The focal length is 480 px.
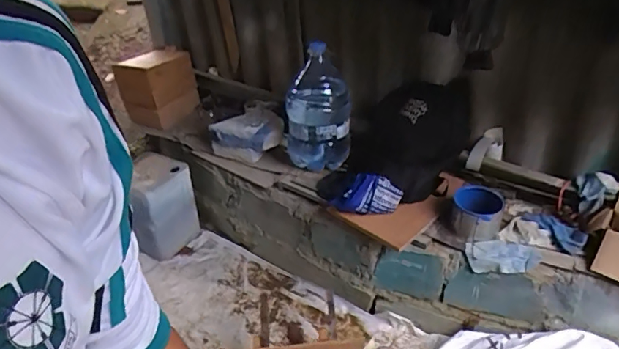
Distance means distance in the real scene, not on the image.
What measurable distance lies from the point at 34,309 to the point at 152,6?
2182mm

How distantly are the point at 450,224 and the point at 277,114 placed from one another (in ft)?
2.693

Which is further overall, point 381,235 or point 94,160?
point 381,235

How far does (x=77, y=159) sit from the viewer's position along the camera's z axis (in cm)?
21.6

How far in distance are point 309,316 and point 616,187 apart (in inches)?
43.52

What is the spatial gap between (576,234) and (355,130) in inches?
33.44

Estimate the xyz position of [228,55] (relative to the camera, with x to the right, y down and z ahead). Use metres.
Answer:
(-0.362, -0.532, 2.147)

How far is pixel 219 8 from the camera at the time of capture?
2052 mm

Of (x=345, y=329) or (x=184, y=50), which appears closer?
(x=345, y=329)

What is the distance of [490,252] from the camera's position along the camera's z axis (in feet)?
4.805

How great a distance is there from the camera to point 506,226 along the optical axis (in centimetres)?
153.8

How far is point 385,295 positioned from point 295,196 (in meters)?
0.470

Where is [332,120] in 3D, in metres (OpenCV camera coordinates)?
(0.083, -0.194, 1.729)

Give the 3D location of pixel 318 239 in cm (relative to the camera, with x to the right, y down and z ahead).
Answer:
(3.3, 23.1, 171.3)

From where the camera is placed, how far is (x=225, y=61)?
216.4 centimetres

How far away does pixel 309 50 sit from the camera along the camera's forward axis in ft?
5.416

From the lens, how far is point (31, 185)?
201mm

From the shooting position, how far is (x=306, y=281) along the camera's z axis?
185.5cm

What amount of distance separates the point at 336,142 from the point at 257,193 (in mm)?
358

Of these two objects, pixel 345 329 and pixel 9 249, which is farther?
pixel 345 329

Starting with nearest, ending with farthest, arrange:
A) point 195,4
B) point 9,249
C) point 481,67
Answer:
point 9,249 < point 481,67 < point 195,4

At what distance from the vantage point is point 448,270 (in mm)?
1518

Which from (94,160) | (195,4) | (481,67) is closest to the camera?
(94,160)
